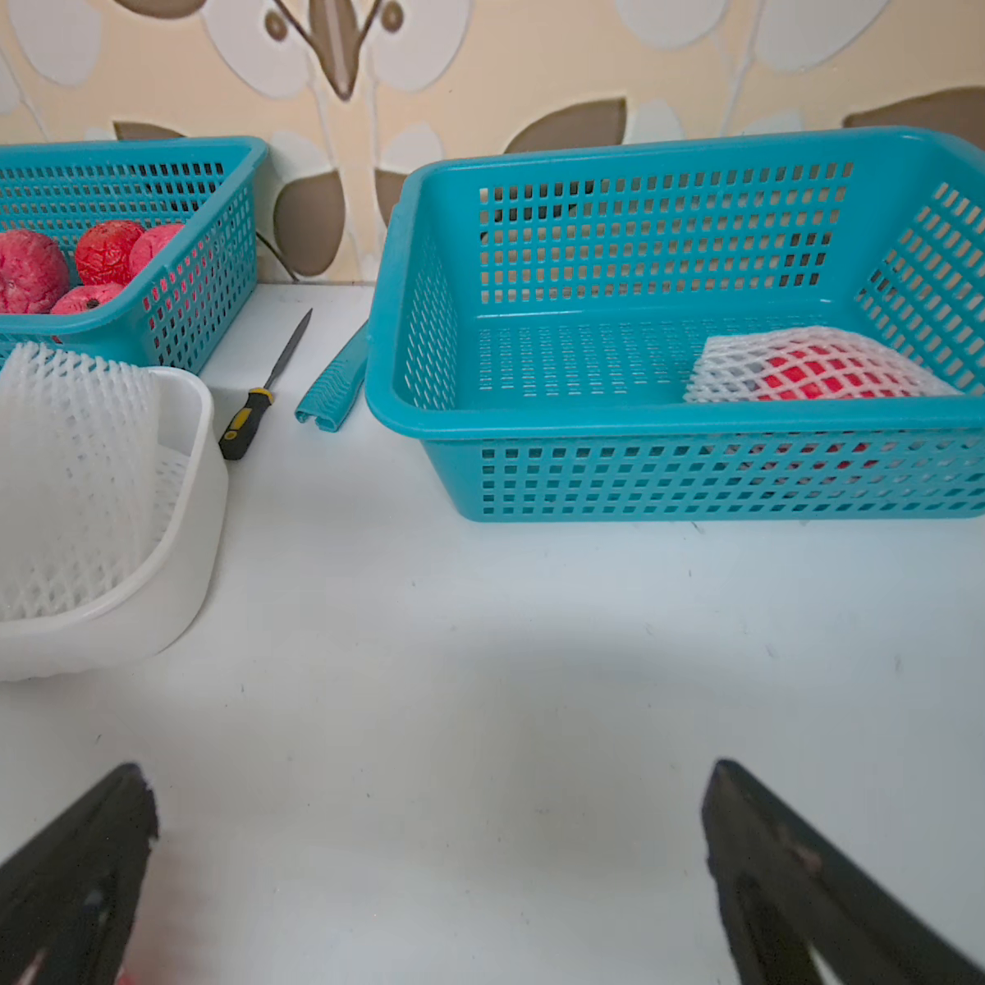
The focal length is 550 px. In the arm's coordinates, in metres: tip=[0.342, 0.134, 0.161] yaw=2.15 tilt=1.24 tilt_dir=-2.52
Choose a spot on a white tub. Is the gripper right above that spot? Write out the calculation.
White tub: pixel (204, 477)
Where the gripper would land: (462, 939)
Error right in the picture ≈ -0.124 m
Error up in the picture ≈ 0.173 m
Picture right, in the arm's axes = (cos(yaw), sin(yaw)) = (cos(2.15), sin(2.15)) = (-0.547, 0.837)
Picture up, in the arm's axes = (-sin(yaw), cos(yaw)) = (-0.837, -0.547)
Move = error right × picture right + error up × picture up = -0.124 × (-0.547, 0.837) + 0.173 × (-0.837, -0.547) = (-0.077, -0.198) m
New position = tip + move = (0.342, 0.134) + (-0.077, -0.198) = (0.265, -0.064) m
Distance to move = √((-0.077)² + (-0.198)²) = 0.212 m
Lined up (within 0.02 m)? 0.212 ≥ 0.02, so no
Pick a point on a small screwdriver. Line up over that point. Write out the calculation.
Small screwdriver: pixel (259, 396)
Where the gripper would land: (462, 939)
Error right in the picture ≈ -0.132 m
Error up in the picture ≈ 0.288 m
Picture right, in the arm's axes = (cos(yaw), sin(yaw)) = (cos(2.15), sin(2.15)) = (-0.547, 0.837)
Picture up, in the arm's axes = (-sin(yaw), cos(yaw)) = (-0.837, -0.547)
Move = error right × picture right + error up × picture up = -0.132 × (-0.547, 0.837) + 0.288 × (-0.837, -0.547) = (-0.169, -0.268) m
New position = tip + move = (0.342, 0.134) + (-0.169, -0.268) = (0.173, -0.134) m
Distance to move = √((-0.169)² + (-0.268)²) = 0.317 m
Lined up before the move (within 0.02 m)? 0.317 ≥ 0.02, so no
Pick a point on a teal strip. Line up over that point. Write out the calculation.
Teal strip: pixel (337, 384)
Where the gripper would land: (462, 939)
Error right in the picture ≈ -0.074 m
Error up in the picture ≈ 0.292 m
Picture right, in the arm's axes = (cos(yaw), sin(yaw)) = (cos(2.15), sin(2.15)) = (-0.547, 0.837)
Picture up, in the arm's axes = (-sin(yaw), cos(yaw)) = (-0.837, -0.547)
Move = error right × picture right + error up × picture up = -0.074 × (-0.547, 0.837) + 0.292 × (-0.837, -0.547) = (-0.204, -0.222) m
New position = tip + move = (0.342, 0.134) + (-0.204, -0.222) = (0.138, -0.088) m
Distance to move = √((-0.204)² + (-0.222)²) = 0.301 m
Lined up before the move (within 0.02 m)? 0.301 ≥ 0.02, so no
